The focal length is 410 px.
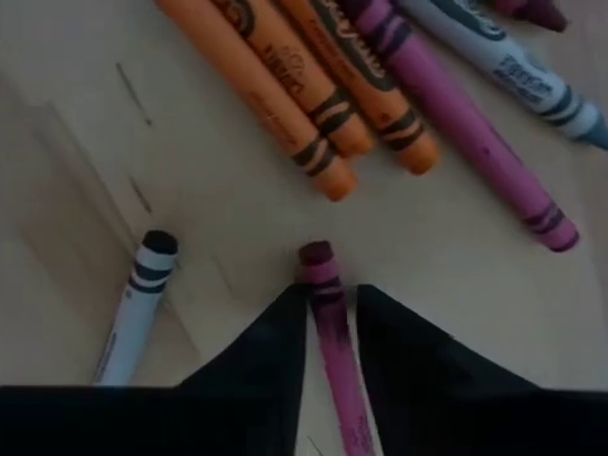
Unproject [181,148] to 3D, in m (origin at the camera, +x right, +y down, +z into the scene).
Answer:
(-0.027, -0.017, 0.090)

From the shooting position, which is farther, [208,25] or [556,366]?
[556,366]

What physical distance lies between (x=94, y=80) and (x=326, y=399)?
0.099m

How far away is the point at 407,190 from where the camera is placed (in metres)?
0.100

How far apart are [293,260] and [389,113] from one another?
0.041 meters

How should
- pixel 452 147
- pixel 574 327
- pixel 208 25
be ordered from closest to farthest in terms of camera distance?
pixel 208 25 → pixel 452 147 → pixel 574 327

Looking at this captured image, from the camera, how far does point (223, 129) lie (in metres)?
0.090

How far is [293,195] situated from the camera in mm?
97

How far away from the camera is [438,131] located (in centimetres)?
9.6

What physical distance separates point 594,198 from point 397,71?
6.5 cm

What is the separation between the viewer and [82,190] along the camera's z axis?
8.9cm

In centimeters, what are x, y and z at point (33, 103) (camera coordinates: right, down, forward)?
(-5.5, -2.6, 8.2)

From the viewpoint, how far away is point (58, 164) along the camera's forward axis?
0.284 ft

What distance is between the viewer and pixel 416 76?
0.286 feet

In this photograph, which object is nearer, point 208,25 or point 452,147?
point 208,25

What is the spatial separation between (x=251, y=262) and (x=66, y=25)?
63mm

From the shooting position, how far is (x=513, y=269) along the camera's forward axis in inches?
4.42
